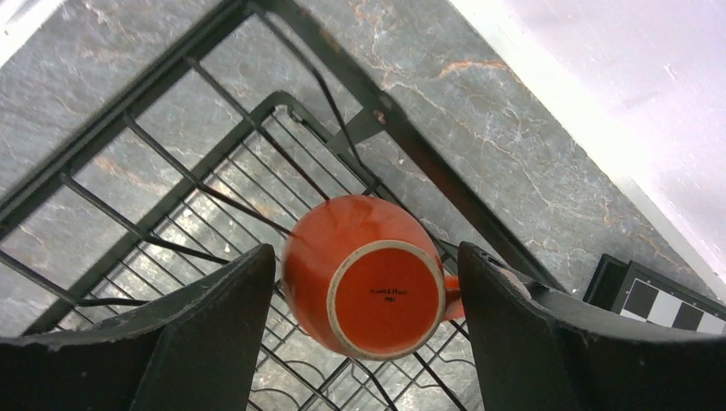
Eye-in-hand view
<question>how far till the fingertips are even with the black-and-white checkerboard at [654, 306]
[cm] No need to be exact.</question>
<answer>To be level with the black-and-white checkerboard, the gripper must still advance 9 cm.</answer>
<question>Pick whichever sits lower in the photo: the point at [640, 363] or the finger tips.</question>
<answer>The point at [640, 363] is lower in the photo.</answer>
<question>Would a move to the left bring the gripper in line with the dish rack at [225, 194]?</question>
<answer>yep</answer>
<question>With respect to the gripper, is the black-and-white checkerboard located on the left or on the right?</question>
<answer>Measured against the claw, the black-and-white checkerboard lies right.</answer>
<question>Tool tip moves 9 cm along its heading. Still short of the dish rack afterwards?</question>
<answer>yep</answer>
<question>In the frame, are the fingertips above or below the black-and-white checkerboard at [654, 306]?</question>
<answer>The fingertips appear above the black-and-white checkerboard at [654, 306] in the frame.</answer>
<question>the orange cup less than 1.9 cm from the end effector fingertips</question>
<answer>nope</answer>
